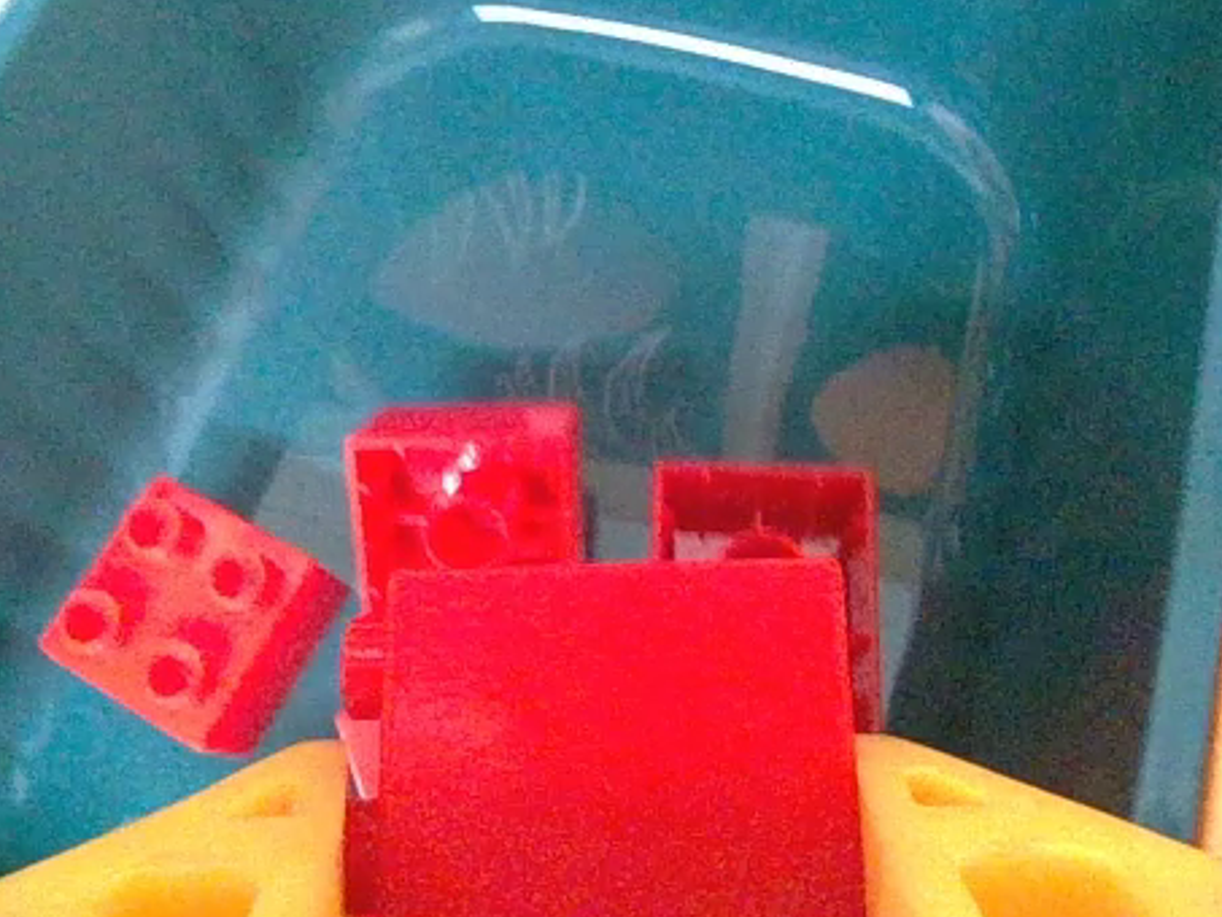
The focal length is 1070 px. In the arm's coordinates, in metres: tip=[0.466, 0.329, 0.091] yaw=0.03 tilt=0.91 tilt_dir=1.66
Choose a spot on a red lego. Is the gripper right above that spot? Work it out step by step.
Red lego: at (613, 772)
Going straight down, the gripper lands at: (599, 811)
Error right in the image ~ 0.002 m
Error up in the image ~ 0.001 m
Image right, in the arm's axes = (cos(yaw), sin(yaw)) = (cos(0.03), sin(0.03)) = (1.000, 0.030)
Image up, in the arm's axes = (-sin(yaw), cos(yaw)) = (-0.030, 1.000)
Move = error right * image right + error up * image up = 0.002 * (1.000, 0.030) + 0.001 * (-0.030, 1.000) = (0.002, 0.001) m
New position = tip + move = (0.466, 0.329) + (0.002, 0.001) = (0.468, 0.330) m
Distance to move = sqrt(0.002**2 + 0.001**2) = 0.002 m
Lined up (within 0.02 m)? 0.002 < 0.02, so yes
